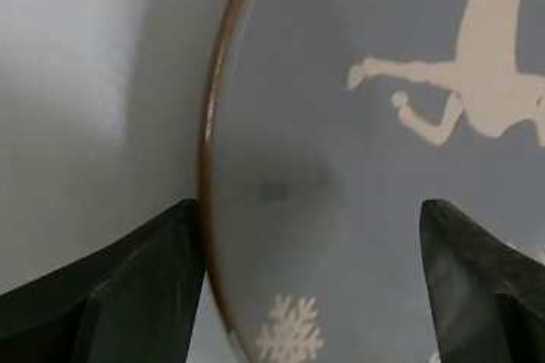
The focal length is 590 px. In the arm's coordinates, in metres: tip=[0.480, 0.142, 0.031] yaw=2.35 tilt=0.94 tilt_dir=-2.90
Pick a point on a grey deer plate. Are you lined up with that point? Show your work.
Grey deer plate: at (454, 26)
Where the gripper would land if it went straight down: (296, 204)
Gap right in the picture ≈ 0.058 m
Gap up in the picture ≈ 0.047 m
Picture right, in the arm's axes = (cos(yaw), sin(yaw)) = (cos(2.35), sin(2.35)) = (-0.703, 0.711)
Picture up, in the arm's axes = (-sin(yaw), cos(yaw)) = (-0.711, -0.703)
Move = gap right × picture right + gap up × picture up = 0.058 × (-0.703, 0.711) + 0.047 × (-0.711, -0.703) = (-0.074, 0.008) m
New position = tip + move = (0.480, 0.142) + (-0.074, 0.008) = (0.406, 0.150) m
Length of the move = √((-0.074)² + 0.008²) = 0.074 m
Lined up (within 0.02 m)? 0.074 ≥ 0.02, so no
